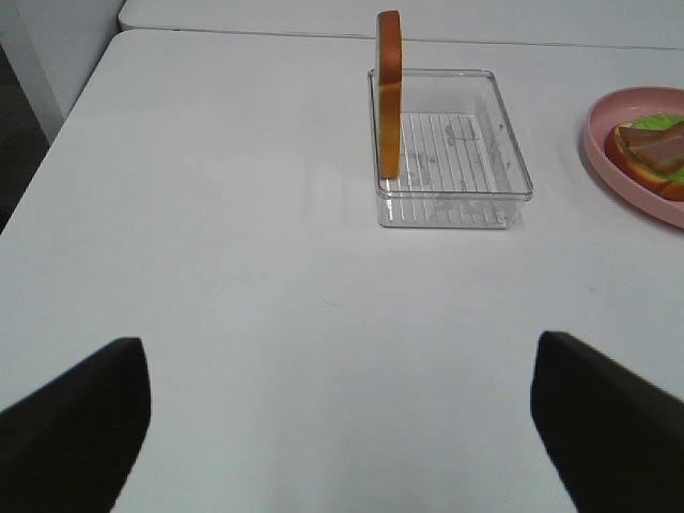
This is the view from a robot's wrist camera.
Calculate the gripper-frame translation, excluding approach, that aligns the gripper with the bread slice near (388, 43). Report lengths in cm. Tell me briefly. 4.6 cm to the right and 6.4 cm up, roughly.
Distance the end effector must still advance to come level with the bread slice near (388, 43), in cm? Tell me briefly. Around 37.4 cm to go.
